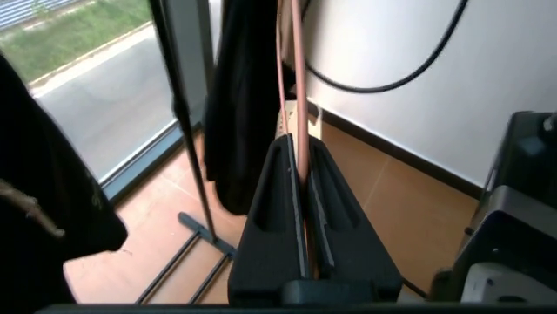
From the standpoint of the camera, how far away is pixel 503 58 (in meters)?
1.022

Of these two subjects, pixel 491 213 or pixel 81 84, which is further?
pixel 81 84

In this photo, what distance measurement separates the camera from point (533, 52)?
96.6 centimetres

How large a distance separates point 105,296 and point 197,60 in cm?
104.6

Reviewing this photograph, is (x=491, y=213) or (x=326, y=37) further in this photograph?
(x=326, y=37)

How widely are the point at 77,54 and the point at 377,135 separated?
141.8cm

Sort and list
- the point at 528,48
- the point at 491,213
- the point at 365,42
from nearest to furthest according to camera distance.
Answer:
the point at 491,213, the point at 528,48, the point at 365,42

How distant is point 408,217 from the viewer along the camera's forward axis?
4.578ft

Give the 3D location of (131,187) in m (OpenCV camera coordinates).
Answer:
(-0.713, 0.157, 1.395)

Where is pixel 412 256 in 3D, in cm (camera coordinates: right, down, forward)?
(61.1, 45.3, 127.6)

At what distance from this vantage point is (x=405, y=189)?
149.3 cm

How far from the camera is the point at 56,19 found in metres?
0.923

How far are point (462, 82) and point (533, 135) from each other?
2.592 feet

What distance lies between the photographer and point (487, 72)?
1.079 meters

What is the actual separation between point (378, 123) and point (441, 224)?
0.593 metres

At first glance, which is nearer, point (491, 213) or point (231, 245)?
point (491, 213)

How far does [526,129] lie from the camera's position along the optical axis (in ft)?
1.625

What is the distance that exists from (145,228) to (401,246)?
1171 mm

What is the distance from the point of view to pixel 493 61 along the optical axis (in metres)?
1.047

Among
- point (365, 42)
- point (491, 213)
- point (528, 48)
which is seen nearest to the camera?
point (491, 213)

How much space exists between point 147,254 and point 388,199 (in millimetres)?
1167

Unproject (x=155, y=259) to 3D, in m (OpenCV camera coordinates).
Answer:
(-0.523, 0.444, 1.219)

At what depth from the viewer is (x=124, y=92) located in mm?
1270
